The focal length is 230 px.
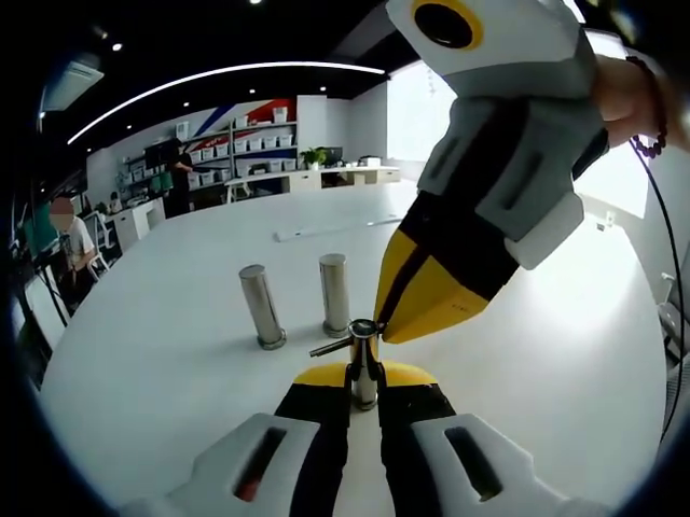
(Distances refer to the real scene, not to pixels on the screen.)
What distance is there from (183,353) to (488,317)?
0.28 metres

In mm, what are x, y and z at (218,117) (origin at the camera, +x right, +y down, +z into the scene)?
(-3317, -3410, 3820)

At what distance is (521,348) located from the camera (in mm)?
148

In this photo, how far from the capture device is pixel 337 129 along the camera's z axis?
509.9 cm

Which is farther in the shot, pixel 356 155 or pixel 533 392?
pixel 356 155

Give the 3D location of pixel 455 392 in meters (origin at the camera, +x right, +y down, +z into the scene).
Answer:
(0.064, 0.086, 0.123)

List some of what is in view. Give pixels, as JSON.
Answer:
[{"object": "thin cotter pin", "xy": [330, 347]}]

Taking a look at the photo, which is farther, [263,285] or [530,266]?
[263,285]

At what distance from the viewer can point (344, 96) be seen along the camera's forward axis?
476.4 centimetres

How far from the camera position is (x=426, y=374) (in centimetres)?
8.7

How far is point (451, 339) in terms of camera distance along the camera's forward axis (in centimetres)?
16.9

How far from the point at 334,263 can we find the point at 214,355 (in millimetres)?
128

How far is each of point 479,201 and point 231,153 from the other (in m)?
5.52

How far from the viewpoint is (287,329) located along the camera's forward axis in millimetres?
185

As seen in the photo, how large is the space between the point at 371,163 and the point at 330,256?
13.500 ft

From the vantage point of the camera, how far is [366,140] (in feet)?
15.87

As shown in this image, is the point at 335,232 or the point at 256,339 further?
the point at 335,232

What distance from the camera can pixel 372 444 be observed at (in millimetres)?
96
